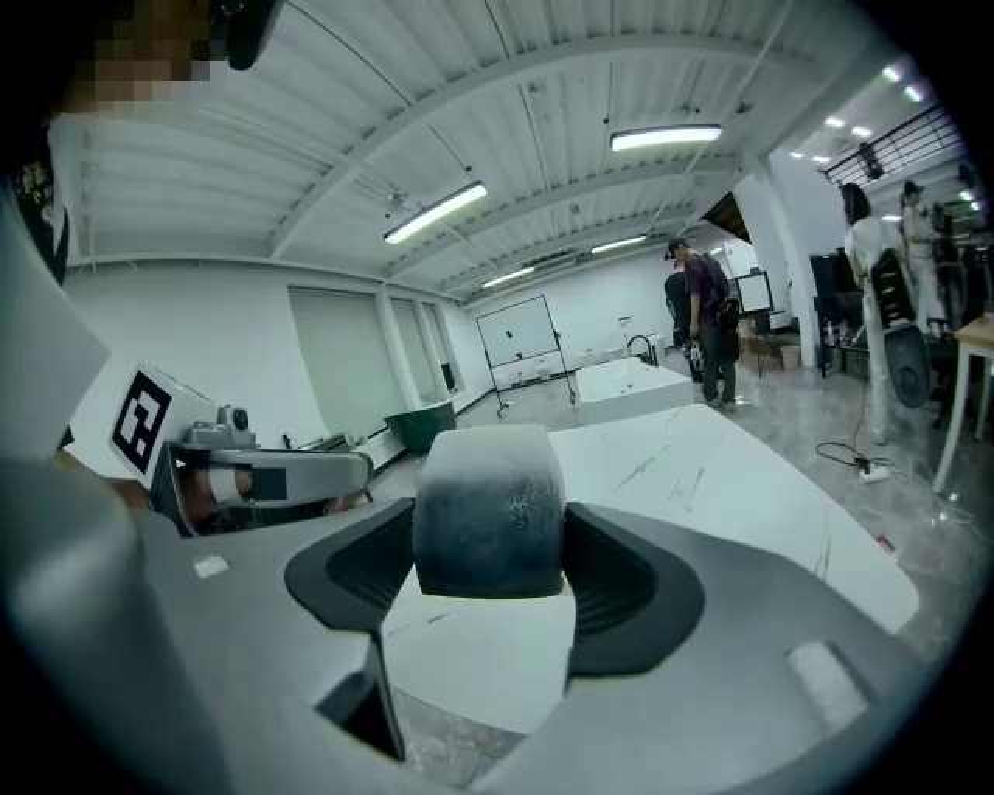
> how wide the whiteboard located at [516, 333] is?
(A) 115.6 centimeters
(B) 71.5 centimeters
A
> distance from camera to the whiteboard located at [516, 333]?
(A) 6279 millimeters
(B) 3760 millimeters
B
